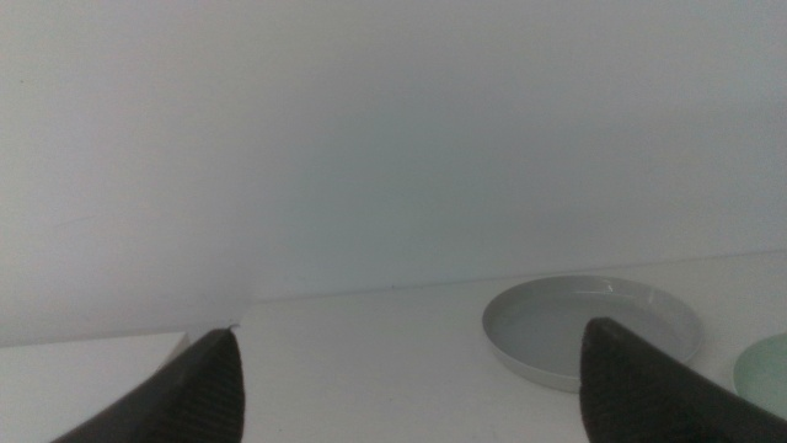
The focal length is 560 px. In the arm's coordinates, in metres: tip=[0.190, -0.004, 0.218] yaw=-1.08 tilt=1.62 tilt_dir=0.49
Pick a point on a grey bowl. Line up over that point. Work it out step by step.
Grey bowl: at (547, 324)
Spot straight below the gripper: below the image
Offset right in the image ≈ 0.124 m
Offset up in the image ≈ 0.369 m
Image right, in the arm's axes = (cos(yaw), sin(yaw)) = (cos(-1.08), sin(-1.08)) = (0.471, -0.882)
Image up, in the arm's axes = (-sin(yaw), cos(yaw)) = (0.882, 0.471)
Move = offset right · image right + offset up · image up = 0.124 · (0.471, -0.882) + 0.369 · (0.882, 0.471) = (0.384, 0.064) m
New position = tip + move = (0.190, -0.004) + (0.384, 0.064) = (0.574, 0.060) m
Distance to move = √(0.384² + 0.064²) = 0.389 m
Lined up before moving (within 0.02 m)? 0.389 ≥ 0.02, so no
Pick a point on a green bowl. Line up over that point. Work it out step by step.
Green bowl: at (766, 369)
Spot straight below the gripper: below the image
Offset right in the image ≈ 0.263 m
Offset up in the image ≈ 0.260 m
Image right, in the arm's axes = (cos(yaw), sin(yaw)) = (cos(-1.08), sin(-1.08)) = (0.471, -0.882)
Image up, in the arm's axes = (-sin(yaw), cos(yaw)) = (0.882, 0.471)
Move = offset right · image right + offset up · image up = 0.263 · (0.471, -0.882) + 0.260 · (0.882, 0.471) = (0.353, -0.110) m
New position = tip + move = (0.190, -0.004) + (0.353, -0.110) = (0.543, -0.114) m
Distance to move = √(0.353² + (-0.110)²) = 0.370 m
Lined up before moving (within 0.02 m)? 0.370 ≥ 0.02, so no
